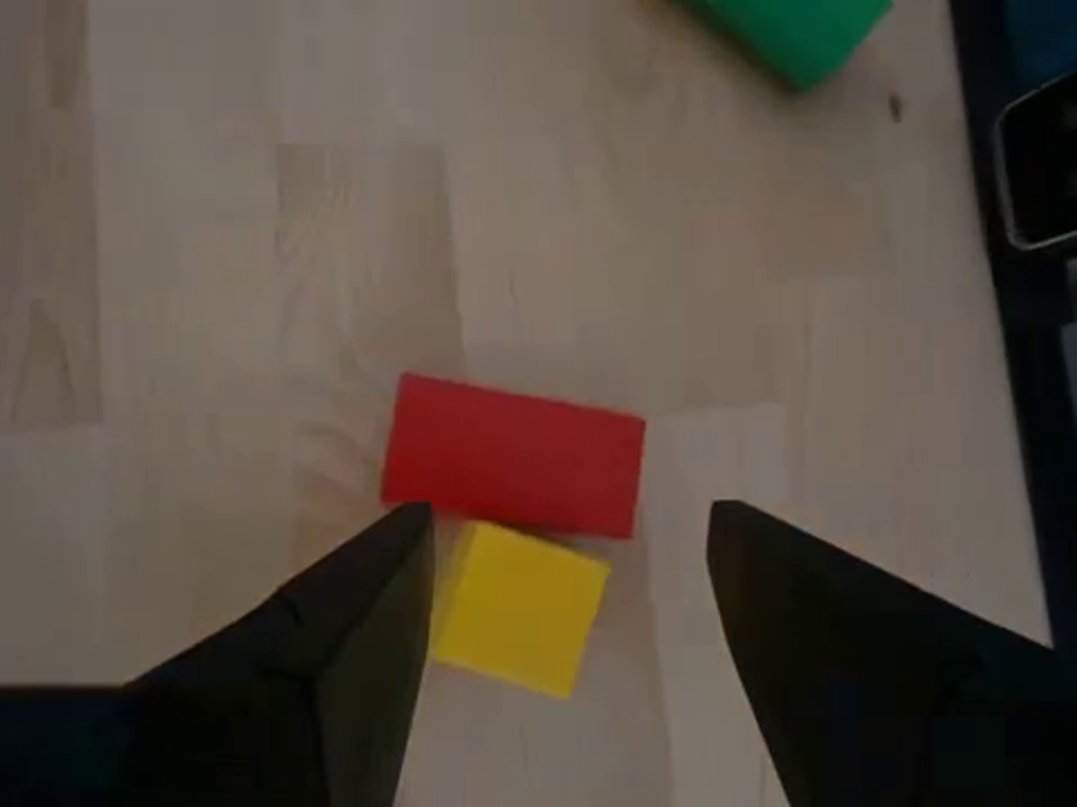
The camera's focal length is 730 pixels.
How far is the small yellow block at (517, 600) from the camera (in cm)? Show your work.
Physical size ≈ 3.0 cm
Edges: (495, 677), (535, 539)
Apparent size = √((535 − 495)² + (677 − 539)²) = 144 px
Depth = focal length × physical size / apparent size = 730 × 3.0 / 144 = 15.2 cm
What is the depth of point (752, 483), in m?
0.20
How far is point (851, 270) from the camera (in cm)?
21.1
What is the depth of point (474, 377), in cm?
18.8
